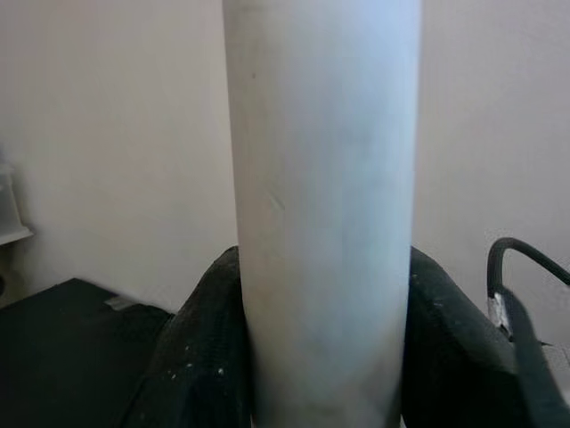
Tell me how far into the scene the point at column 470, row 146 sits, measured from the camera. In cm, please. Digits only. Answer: 30.9
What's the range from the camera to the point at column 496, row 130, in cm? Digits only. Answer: 29.7
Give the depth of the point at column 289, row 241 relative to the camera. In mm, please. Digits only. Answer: 58
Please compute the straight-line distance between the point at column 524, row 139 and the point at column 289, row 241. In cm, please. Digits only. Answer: 30.7
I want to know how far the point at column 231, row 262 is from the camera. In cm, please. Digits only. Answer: 7.7
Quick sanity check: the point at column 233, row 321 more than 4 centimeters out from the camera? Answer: yep
